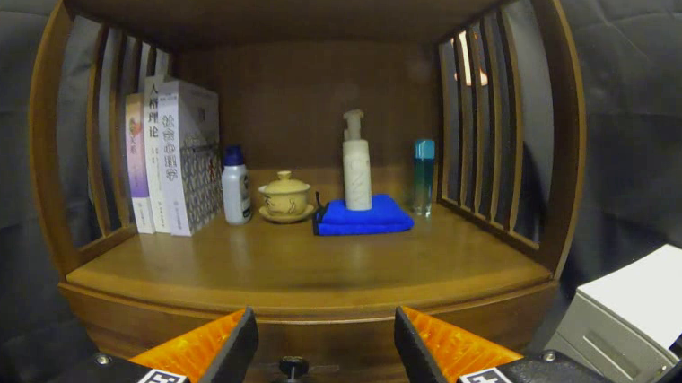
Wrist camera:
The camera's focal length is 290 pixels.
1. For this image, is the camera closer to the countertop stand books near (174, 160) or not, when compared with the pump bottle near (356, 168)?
yes
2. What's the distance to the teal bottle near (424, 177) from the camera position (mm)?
About 467 mm from the camera.
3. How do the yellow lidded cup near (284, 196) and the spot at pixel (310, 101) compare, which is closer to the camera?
Looks like the yellow lidded cup near (284, 196).
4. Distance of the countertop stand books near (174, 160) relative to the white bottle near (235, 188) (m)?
0.104 m or so.
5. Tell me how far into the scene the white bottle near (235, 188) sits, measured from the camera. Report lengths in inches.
16.2 in, roughly.
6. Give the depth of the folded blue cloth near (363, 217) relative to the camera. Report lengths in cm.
That's 40.8 cm.
